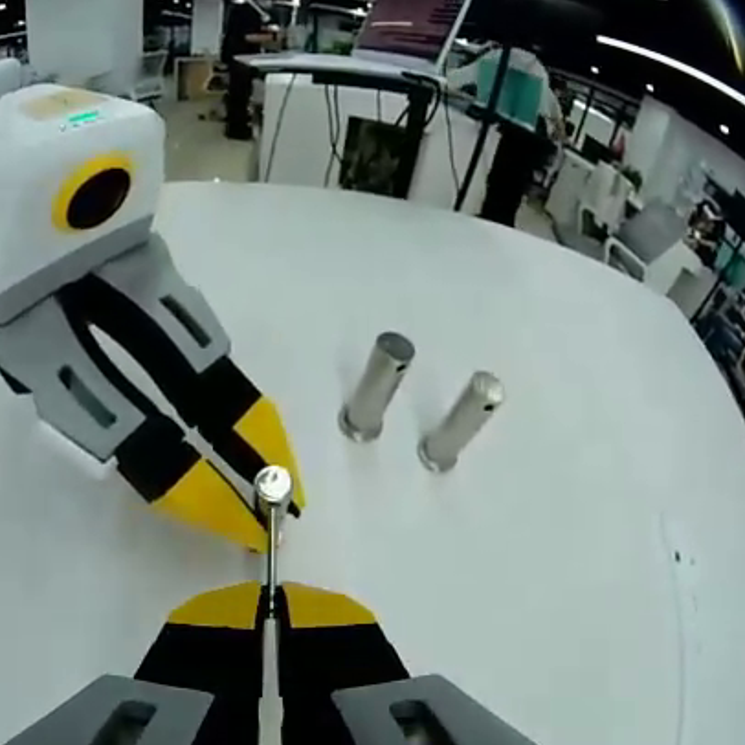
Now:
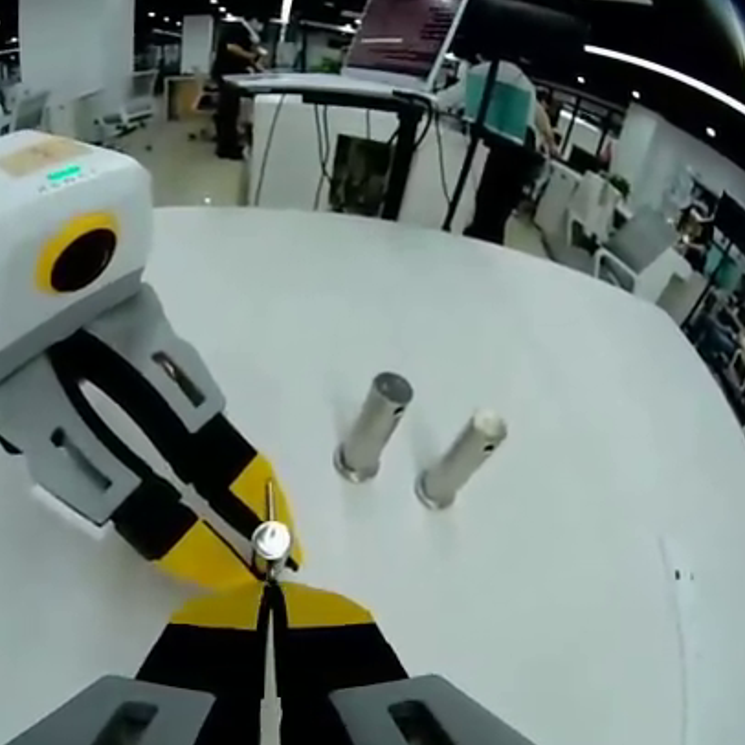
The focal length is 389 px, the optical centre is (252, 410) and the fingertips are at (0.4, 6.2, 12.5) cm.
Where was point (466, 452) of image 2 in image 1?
[466, 414]
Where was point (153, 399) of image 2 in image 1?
[160, 340]
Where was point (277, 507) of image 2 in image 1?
[280, 451]
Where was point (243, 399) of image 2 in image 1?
[251, 359]
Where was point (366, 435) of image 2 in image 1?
[369, 394]
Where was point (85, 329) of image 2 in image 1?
[95, 273]
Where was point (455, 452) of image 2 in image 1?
[456, 414]
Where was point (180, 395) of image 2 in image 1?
[187, 337]
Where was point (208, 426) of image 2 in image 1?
[213, 367]
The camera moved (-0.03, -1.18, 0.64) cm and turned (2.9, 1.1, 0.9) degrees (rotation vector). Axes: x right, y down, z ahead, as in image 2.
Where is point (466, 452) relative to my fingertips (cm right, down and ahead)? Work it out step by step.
Match in image 1: (466, 414)
Lens distortion: too large to triangulate
Estimated depth ≈ 16.3 cm
Right of the camera ≈ 10.1 cm
Down from the camera ≈ 1.9 cm
From the fingertips = (right, down, depth) - fingertips = (10.1, 1.9, 16.3) - (0.4, 6.2, 12.5) = (9.7, -4.3, 3.8) cm
Is that point where the fingertips would close? no
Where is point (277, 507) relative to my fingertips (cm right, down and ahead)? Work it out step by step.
Match in image 1: (280, 451)
Lens distortion: small
With the camera's turn undone = (280, 451) rotated by (-2.9, -1.1, -0.9) degrees = (273, 471)
Shift in y = 471 - 507 = -36 px
Pixels from centre = 471 - 410 = 61 px
Depth = (focal length * move down - pixels from centre * move ahead) / shift = (389 * (-1.18) - 61 * 0.64) / (-36) = (-459.02 - 39.04) / (-36) = -498.06 / (-36) = 13.8 cm
Right of the camera = (x - centre x) * depth / focal length = (277 - 252) * 13.8 / 389 = 0.9 cm
Down from the camera = (y - centre y) * depth / focal length = (507 - 410) * 13.8 / 389 = 3.4 cm
From the fingertips = (right, down, depth) - fingertips = (0.9, 3.4, 13.8) - (0.4, 6.2, 12.5) = (0.5, -2.8, 1.3) cm
Is that point where the fingertips would close? no
